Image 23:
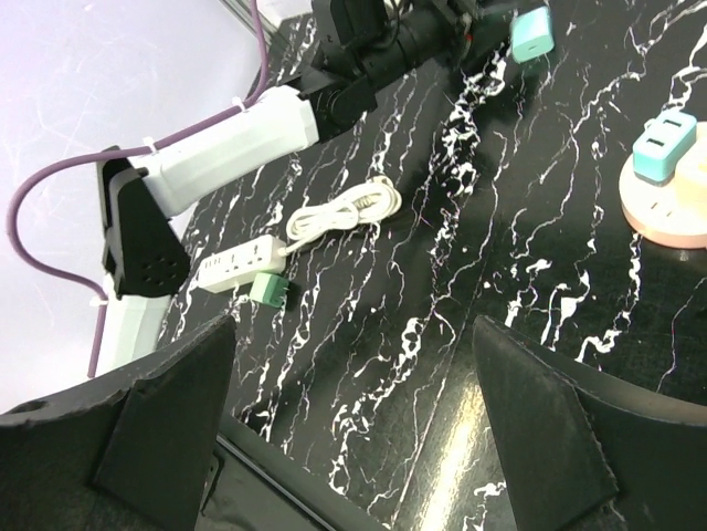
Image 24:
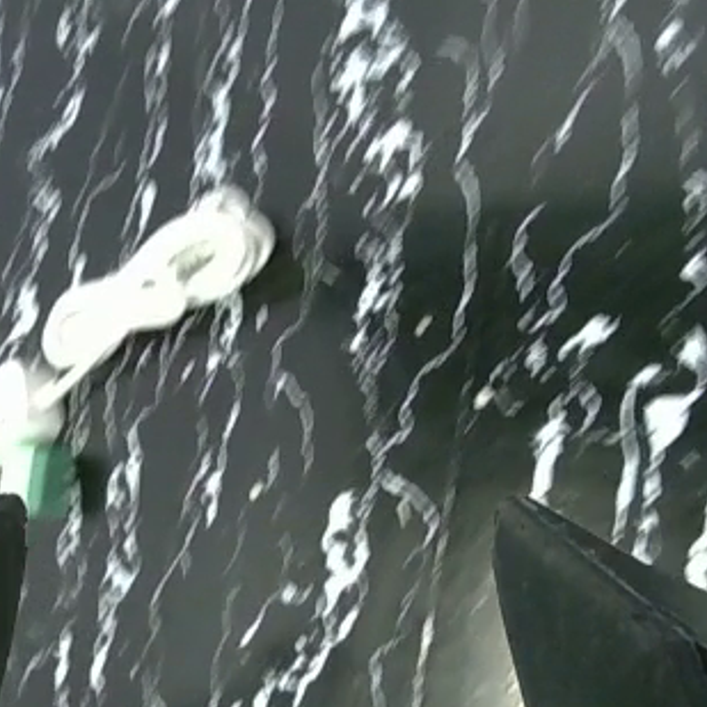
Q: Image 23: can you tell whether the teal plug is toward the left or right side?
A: right
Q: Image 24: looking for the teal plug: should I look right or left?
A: left
